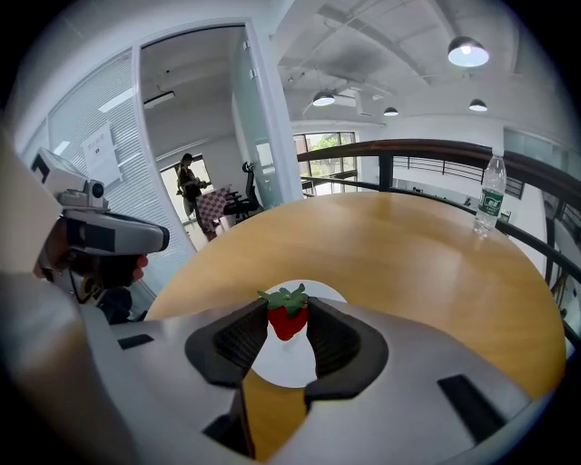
**Question:** Is the spot at (349,145) nearer to the camera than the red strawberry at pixel (288,321), or the other way round?
**Answer:** Going with the red strawberry at pixel (288,321).

**Question:** Depth reading at the spot at (231,130)? Roughly is fine.
**Answer:** Approximately 117 inches.

**Question:** What distance is the spot at (182,300) from the camera at? Roughly is fine.
**Answer:** 9 inches, roughly.

**Question:** Which of these is closer to the viewer: the spot at (357,254) or the spot at (285,209)?
**Answer:** That would be the spot at (357,254).

**Question:** The spot at (245,222) is how far from the red strawberry at pixel (288,321)? Roughly is fine.
**Answer:** I get 20 inches.

**Question:** From the camera's viewpoint, is the spot at (231,132) closer in than the spot at (245,222)? Return a boolean.
**Answer:** False

**Question:** Please compute the straight-line distance between the spot at (349,145) and the spot at (231,130). Roughly is fine.
**Answer:** It's about 142 inches.

